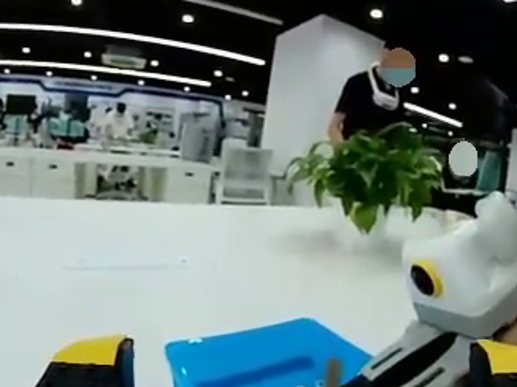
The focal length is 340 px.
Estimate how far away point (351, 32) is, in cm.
351.0
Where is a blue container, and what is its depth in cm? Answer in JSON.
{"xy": [246, 386], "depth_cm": 28.0}
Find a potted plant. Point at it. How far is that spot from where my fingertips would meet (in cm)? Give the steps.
Where the fingertips would meet: pixel (315, 339), depth ≈ 11.6 cm
Potted plant: pixel (387, 168), depth ≈ 76.1 cm
Forward = object depth - fingertip depth = 76.1 - 11.6 = 64.5 cm
Right of the fingertips ≈ 18.6 cm
Down from the fingertips ≈ -9.1 cm
Straight-line distance = √(forward² + right² + down²) = √(64.5² + 18.6² + (-9.1)²) = 67.7 cm
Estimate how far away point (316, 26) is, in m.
3.447
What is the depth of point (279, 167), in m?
3.723
